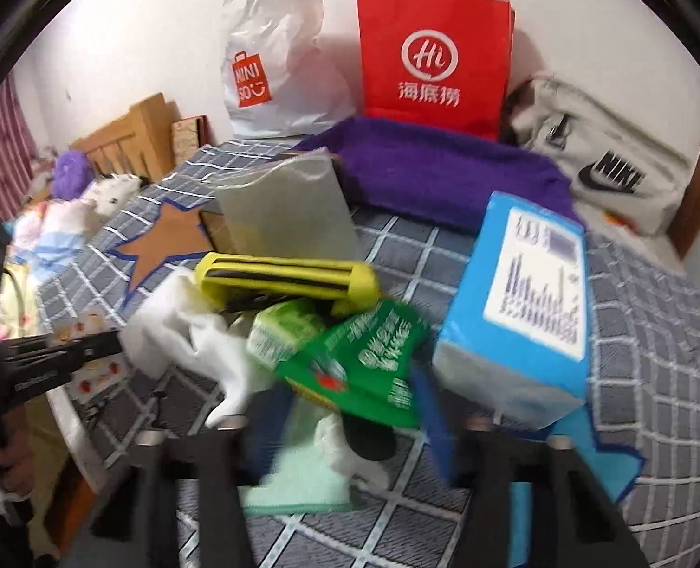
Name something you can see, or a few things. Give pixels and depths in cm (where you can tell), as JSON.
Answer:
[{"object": "green packet", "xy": [373, 361], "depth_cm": 12.2}, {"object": "white cloth", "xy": [183, 333], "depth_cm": 14.3}, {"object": "mint-green cloth", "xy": [299, 486], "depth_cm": 12.0}, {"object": "blue box", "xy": [517, 315], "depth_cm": 12.9}, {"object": "purple towel", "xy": [443, 175], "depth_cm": 33.6}, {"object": "grey Nike bag", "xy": [619, 166]}]

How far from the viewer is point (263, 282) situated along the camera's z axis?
0.138m

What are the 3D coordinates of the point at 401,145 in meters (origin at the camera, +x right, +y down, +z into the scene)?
(0.077, -0.211, 0.395)

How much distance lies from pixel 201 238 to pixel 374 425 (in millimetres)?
268

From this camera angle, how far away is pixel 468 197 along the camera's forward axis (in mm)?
299

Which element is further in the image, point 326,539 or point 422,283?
point 422,283

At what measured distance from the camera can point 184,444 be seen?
6.2 centimetres

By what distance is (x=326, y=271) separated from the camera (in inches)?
5.36

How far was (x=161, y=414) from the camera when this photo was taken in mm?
152

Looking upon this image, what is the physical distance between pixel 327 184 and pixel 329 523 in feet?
0.624

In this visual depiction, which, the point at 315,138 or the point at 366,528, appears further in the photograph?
the point at 315,138

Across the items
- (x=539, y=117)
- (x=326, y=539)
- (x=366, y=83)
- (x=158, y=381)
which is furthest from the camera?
(x=366, y=83)

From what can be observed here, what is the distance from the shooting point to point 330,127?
16.93 inches

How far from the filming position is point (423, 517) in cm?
11.2

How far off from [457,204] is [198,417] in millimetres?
267

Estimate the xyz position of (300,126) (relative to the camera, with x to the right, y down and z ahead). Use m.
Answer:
(-0.084, -0.265, 0.423)

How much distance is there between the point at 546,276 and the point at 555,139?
1.037 ft

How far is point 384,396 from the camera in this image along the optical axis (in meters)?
0.102
